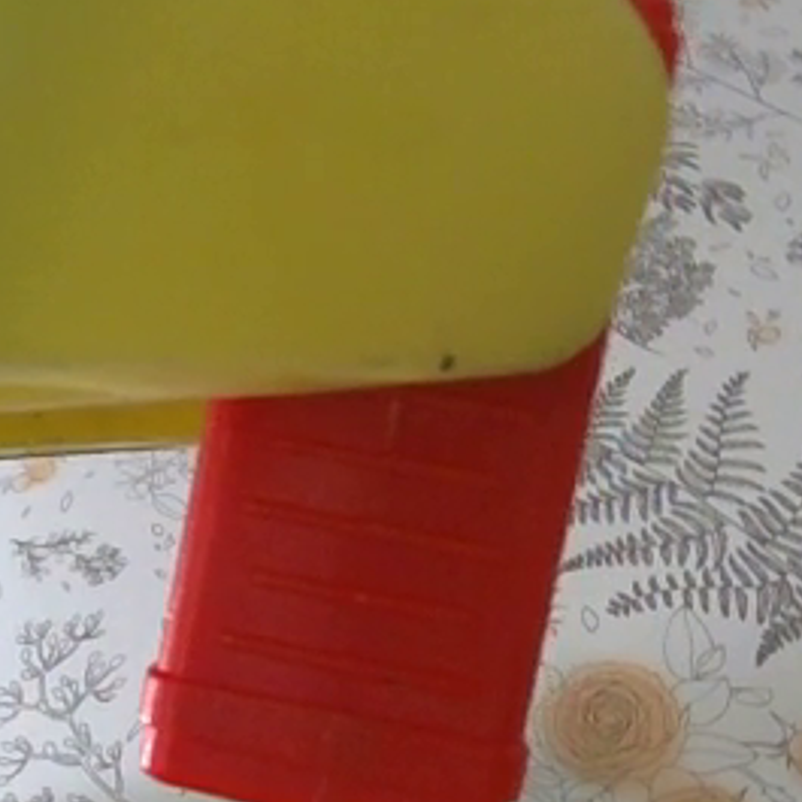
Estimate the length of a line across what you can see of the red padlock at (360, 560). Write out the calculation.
True size ≈ 1.9 cm
Edges: (184, 528), (553, 596)
Size in the image = √((553 − 184)² + (596 − 528)²) = 375 px
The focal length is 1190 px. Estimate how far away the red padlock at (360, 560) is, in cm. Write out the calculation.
Distance = focal length × true size ÷ size in the image = 1190 × 1.9 ÷ 375 = 6.0 cm
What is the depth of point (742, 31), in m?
0.516
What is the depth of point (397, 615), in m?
0.061
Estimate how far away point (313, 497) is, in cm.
6.1
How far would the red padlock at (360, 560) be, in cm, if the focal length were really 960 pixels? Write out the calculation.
Distance = focal length × true size ÷ size in the image = 960 × 1.9 ÷ 375 = 4.9 cm
